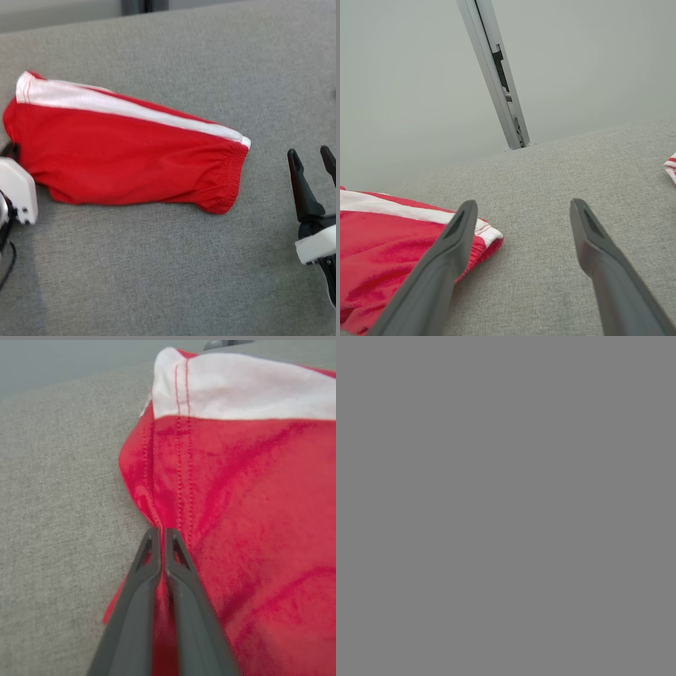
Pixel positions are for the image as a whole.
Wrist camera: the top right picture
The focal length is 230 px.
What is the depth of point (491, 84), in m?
0.589
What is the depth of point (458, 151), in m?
0.691
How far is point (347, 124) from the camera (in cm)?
65.1
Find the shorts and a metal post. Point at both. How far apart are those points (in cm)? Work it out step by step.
Shorts: pixel (353, 252), depth ≈ 21.1 cm
Metal post: pixel (497, 80), depth ≈ 58.9 cm
Difference across the image ≈ 34.6 cm
Depth difference = 58.9 − 21.1 = 37.8 cm
Straight-line distance = √(difference across the image² + depth difference²) = √(34.6² + 37.8²) = 51.2 cm
